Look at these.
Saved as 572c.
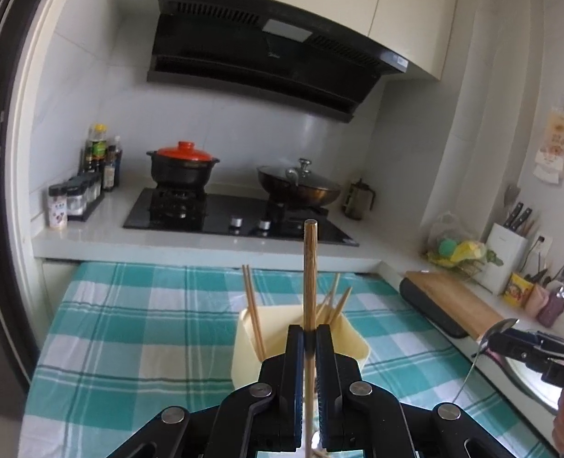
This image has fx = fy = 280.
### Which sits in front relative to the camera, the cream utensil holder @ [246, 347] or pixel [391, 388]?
the cream utensil holder @ [246, 347]

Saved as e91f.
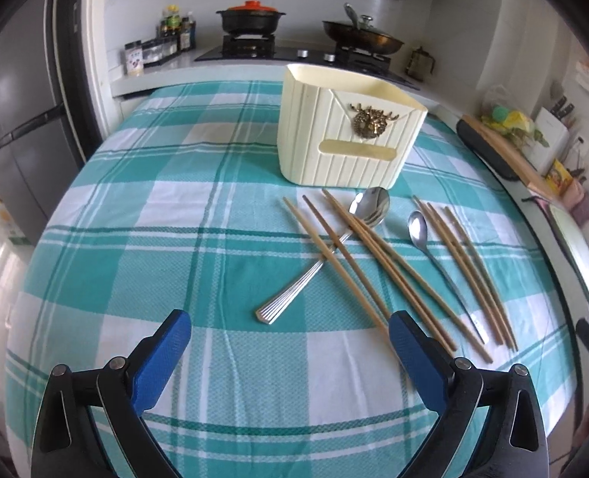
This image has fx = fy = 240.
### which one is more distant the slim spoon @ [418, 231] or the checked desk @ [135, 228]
the slim spoon

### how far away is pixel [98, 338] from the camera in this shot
14.0 centimetres

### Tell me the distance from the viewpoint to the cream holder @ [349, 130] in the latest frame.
22.9 centimetres

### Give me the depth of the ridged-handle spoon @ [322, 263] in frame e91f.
22.1 centimetres

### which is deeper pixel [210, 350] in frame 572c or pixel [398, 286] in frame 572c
pixel [398, 286] in frame 572c

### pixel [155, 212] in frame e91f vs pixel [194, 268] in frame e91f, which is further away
pixel [155, 212] in frame e91f

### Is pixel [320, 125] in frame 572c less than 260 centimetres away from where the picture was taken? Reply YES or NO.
YES

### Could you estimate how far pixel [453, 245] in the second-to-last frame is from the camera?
89.2 centimetres

